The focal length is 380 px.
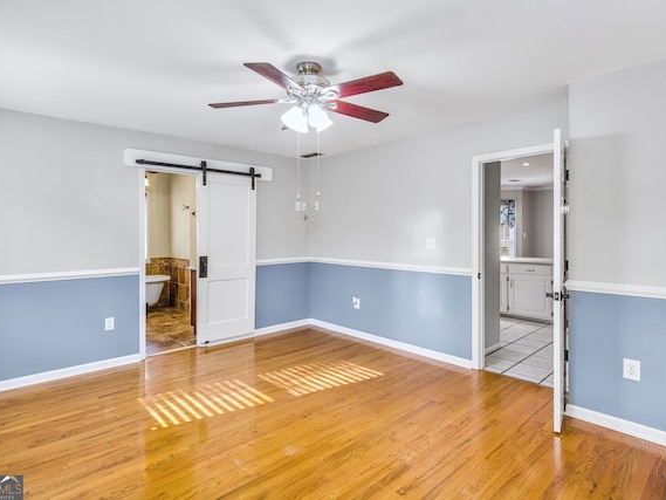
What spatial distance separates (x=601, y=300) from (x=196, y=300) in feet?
13.4

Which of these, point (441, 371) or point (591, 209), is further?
point (441, 371)

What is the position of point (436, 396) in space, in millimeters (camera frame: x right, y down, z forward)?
(838, 1195, 3129)

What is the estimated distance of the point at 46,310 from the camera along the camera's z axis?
3.33 meters

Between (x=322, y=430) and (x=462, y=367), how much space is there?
72.3 inches

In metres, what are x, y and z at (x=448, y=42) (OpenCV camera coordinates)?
(0.65, -1.17, 2.16)

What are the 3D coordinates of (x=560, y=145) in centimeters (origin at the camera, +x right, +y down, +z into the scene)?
(149, -69, 255)

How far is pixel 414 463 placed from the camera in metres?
2.21

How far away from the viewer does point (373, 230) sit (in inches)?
182

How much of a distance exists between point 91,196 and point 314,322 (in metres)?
3.16

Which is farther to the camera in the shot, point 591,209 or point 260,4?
point 591,209

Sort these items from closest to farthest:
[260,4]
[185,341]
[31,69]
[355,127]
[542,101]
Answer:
[260,4]
[31,69]
[542,101]
[355,127]
[185,341]

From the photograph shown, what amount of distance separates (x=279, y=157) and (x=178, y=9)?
3.28m

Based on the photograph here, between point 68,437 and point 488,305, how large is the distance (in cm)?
389

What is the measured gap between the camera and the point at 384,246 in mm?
4518

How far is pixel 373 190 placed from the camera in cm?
461

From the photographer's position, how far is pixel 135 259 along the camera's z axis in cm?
387

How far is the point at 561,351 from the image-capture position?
2571 millimetres

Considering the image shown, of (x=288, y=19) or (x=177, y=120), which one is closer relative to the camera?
(x=288, y=19)

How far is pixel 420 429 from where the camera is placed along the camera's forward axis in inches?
102

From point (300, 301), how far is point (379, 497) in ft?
11.7

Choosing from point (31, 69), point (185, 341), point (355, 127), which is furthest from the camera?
point (185, 341)

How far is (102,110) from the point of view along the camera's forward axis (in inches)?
127
